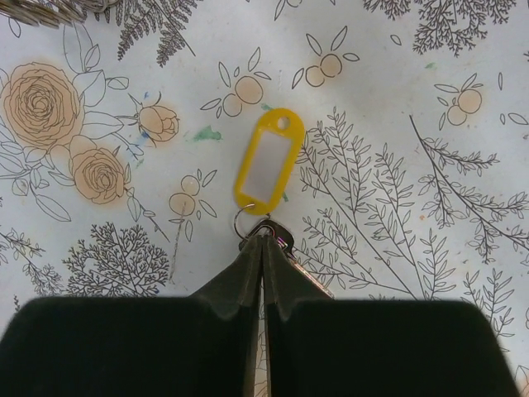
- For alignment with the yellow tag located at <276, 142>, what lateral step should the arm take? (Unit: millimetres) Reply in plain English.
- About 6mm to the right, I think.
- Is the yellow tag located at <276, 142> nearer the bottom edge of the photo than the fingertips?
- No.
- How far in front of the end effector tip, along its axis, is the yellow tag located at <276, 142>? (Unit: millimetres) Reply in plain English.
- 33mm or so.
